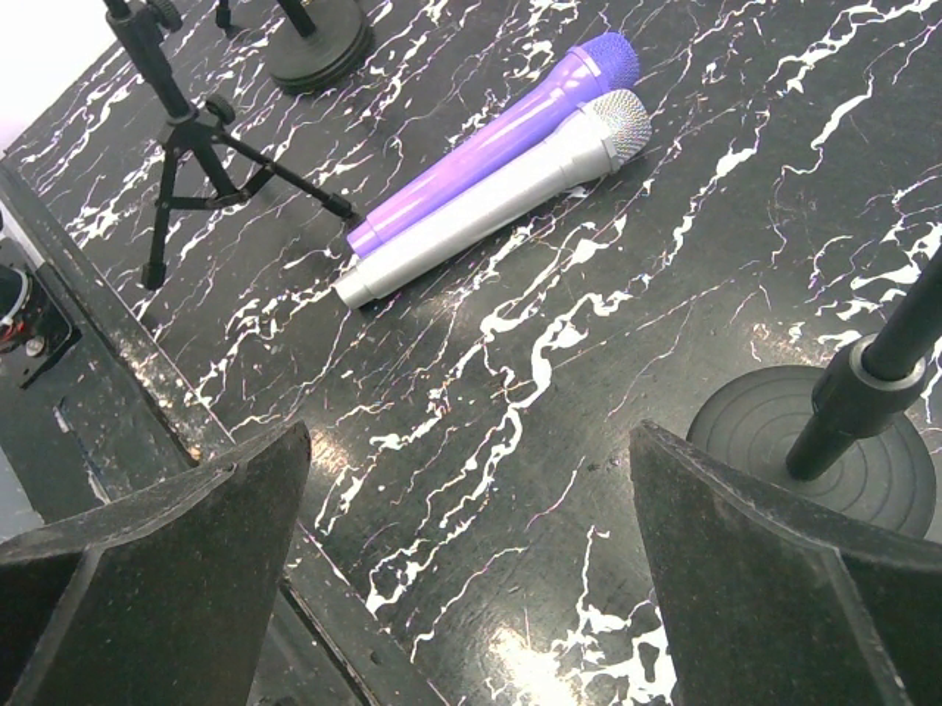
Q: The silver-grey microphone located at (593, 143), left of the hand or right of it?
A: Right for the silver-grey microphone located at (593, 143).
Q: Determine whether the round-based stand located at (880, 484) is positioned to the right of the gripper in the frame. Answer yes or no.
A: Yes.
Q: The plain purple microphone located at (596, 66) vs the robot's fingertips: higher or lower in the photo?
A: In the photo, the plain purple microphone located at (596, 66) appears higher than the robot's fingertips.
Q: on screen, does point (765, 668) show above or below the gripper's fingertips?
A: Point (765, 668) appears below the gripper's fingertips in the picture.
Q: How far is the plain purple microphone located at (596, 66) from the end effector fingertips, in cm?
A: 32.4 cm, roughly.
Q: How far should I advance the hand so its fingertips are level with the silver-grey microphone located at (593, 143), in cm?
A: 25.6 cm or so.
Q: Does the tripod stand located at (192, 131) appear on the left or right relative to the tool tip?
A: Confirmed: left.
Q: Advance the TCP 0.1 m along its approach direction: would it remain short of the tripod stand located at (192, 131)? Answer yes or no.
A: Yes.
